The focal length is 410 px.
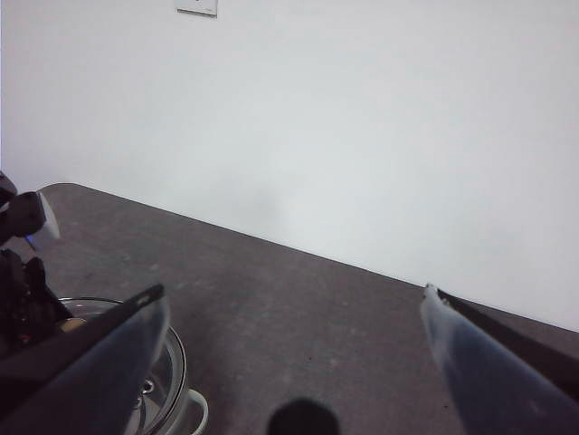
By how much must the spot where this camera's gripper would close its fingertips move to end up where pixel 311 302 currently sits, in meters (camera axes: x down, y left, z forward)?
(0.143, -0.029, 0.667)

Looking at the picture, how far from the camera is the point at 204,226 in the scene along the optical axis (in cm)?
97.9

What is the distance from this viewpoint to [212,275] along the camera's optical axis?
0.830 m

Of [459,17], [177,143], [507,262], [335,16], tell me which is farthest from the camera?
[177,143]

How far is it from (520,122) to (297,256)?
507mm

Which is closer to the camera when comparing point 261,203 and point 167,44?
point 167,44

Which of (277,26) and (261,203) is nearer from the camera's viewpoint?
(277,26)

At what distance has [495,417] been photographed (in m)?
0.094

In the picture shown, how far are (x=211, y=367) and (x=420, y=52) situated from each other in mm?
613

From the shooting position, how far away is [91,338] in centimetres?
9.0

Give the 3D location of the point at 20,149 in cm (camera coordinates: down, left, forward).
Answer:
(-17.3, 71.2, 105.4)

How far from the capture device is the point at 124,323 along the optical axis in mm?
99

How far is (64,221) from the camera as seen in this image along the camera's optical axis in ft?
3.016

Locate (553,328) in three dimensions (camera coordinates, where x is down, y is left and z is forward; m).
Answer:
(0.226, -0.516, 0.824)

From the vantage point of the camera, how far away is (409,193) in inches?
31.29

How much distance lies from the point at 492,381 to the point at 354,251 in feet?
2.650

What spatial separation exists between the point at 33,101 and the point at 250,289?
2.295 feet

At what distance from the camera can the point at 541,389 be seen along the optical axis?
0.259 ft

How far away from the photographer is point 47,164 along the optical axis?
41.53 inches

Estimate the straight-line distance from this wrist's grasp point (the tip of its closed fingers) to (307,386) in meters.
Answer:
0.561

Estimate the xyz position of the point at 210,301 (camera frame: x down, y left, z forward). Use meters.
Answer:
(0.160, 0.163, 0.769)

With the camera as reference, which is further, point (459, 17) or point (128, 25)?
point (128, 25)

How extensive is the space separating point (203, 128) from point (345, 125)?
12.13 inches

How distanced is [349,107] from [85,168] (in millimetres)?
686

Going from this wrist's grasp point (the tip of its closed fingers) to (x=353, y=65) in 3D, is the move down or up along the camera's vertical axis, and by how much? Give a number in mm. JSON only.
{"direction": "up", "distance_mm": 290}

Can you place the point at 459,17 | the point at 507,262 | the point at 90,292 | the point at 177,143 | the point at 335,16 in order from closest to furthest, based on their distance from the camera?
the point at 459,17
the point at 335,16
the point at 90,292
the point at 507,262
the point at 177,143

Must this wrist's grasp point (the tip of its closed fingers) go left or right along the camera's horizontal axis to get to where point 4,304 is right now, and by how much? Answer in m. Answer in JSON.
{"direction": "left", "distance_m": 0.225}
